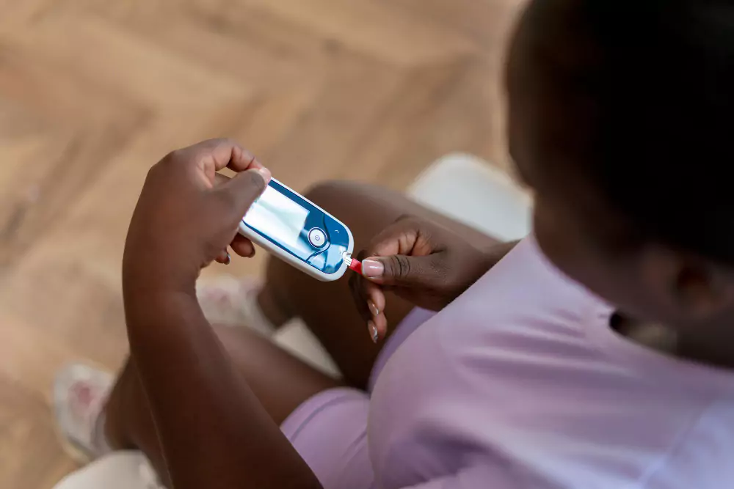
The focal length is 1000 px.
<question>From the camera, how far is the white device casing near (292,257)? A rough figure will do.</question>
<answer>63 centimeters</answer>
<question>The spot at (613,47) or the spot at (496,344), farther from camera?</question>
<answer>the spot at (496,344)</answer>
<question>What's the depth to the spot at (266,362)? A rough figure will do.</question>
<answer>71 centimeters</answer>
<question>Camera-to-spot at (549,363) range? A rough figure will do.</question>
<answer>54 centimeters</answer>
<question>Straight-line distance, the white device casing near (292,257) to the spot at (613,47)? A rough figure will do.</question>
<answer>27 centimeters</answer>
